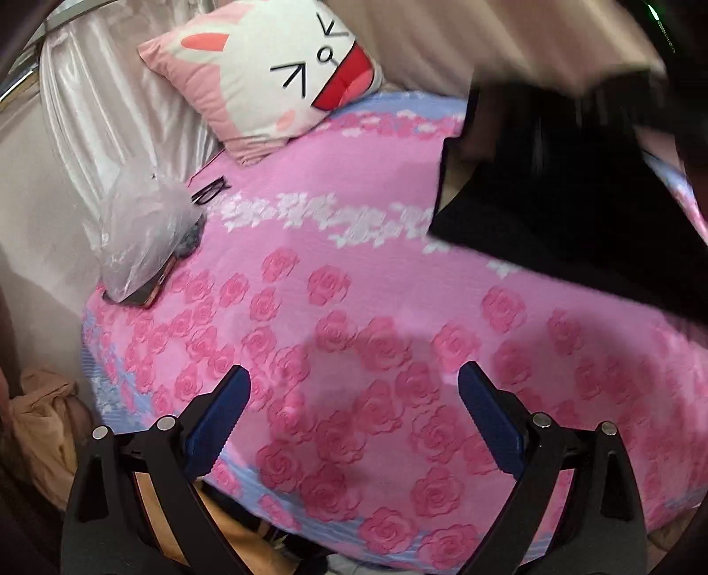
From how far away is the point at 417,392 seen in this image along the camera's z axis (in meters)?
0.156

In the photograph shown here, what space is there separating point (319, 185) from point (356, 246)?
4.77 inches

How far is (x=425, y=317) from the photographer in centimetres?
18.7

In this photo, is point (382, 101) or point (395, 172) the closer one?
point (395, 172)

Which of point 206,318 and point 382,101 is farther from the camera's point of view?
point 382,101

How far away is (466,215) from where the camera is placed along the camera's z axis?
0.225 m

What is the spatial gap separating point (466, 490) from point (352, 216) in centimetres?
24.8

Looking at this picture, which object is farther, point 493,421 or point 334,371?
point 334,371

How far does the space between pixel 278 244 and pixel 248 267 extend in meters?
0.037

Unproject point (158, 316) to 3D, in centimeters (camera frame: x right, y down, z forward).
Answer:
(-20.0, 3.0, 22.9)

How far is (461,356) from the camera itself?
0.542 ft

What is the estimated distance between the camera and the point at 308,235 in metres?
0.257

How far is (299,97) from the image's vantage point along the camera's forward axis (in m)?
0.359

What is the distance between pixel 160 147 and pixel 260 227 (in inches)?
12.18

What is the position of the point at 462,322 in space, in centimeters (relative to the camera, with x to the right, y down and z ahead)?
(7.7, 2.4, 18.0)

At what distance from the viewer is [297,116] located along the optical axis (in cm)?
38.2

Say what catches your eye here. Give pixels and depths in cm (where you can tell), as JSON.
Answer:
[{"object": "cartoon rabbit pillow", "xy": [275, 67], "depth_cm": 30.7}, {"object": "black pants", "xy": [553, 195]}, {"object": "clear plastic bag", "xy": [142, 235]}, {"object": "pink rose-patterned bed cover", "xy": [354, 310], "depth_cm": 19.9}, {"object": "shiny curtain", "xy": [89, 111]}]

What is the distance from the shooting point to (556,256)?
187mm
